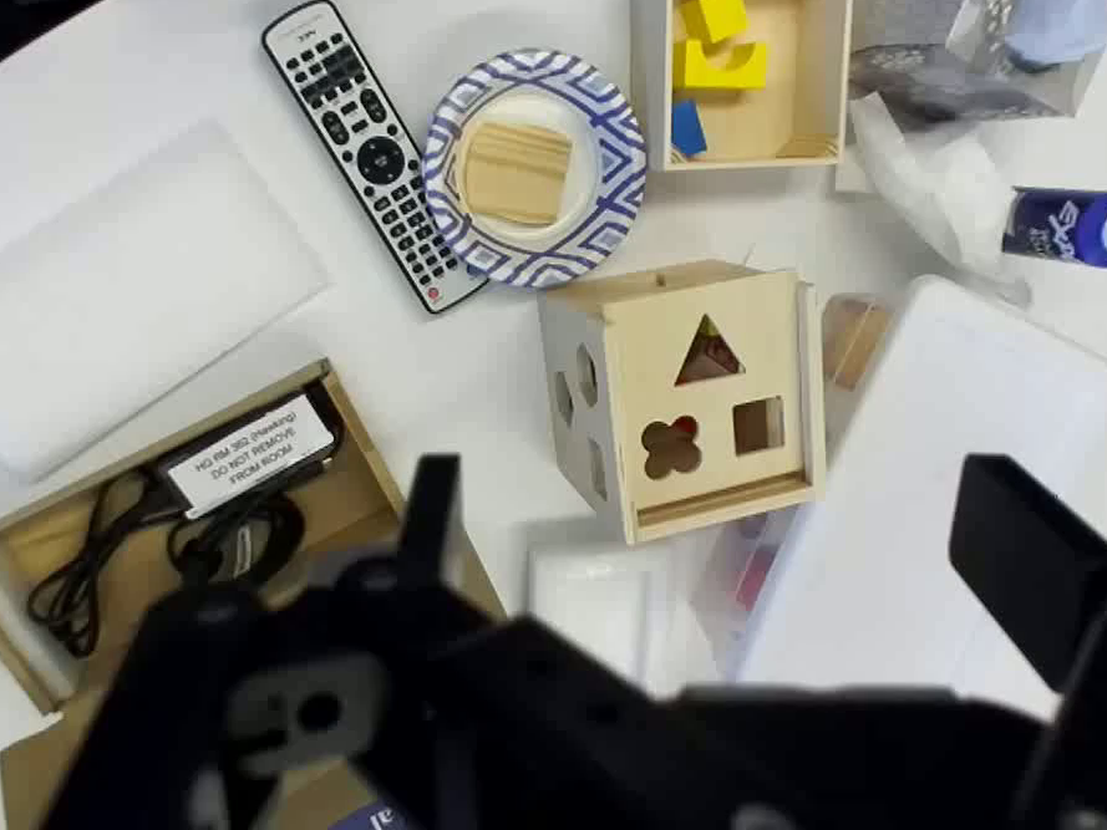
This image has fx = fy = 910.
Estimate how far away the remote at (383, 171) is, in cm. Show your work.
True size ≈ 20.7 cm
Edges: (290, 11), (461, 303)
Apparent size = √((461 - 290)² + (303 - 11)²) = 338 px
Depth = focal length · true size / apparent size = 910 · 20.7 / 338 = 55.7 cm
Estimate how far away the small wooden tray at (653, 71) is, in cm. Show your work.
True size ≈ 14.6 cm
Edges: (631, 62), (849, 62)
Apparent size = 849 - 631 = 218 px
Depth = focal length · true size / apparent size = 910 · 14.6 / 218 = 60.9 cm
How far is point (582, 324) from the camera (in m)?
0.56
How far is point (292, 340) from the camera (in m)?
0.61
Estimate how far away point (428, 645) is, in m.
0.10
